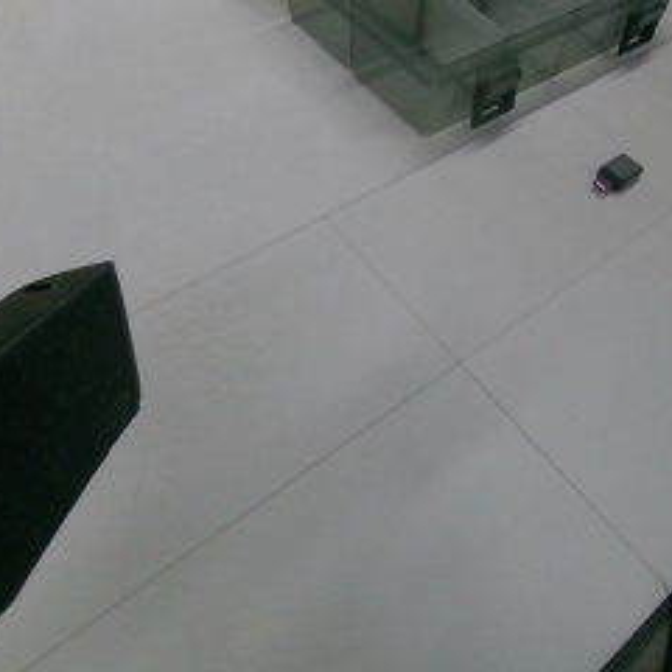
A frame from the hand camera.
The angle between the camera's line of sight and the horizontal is 59 deg.
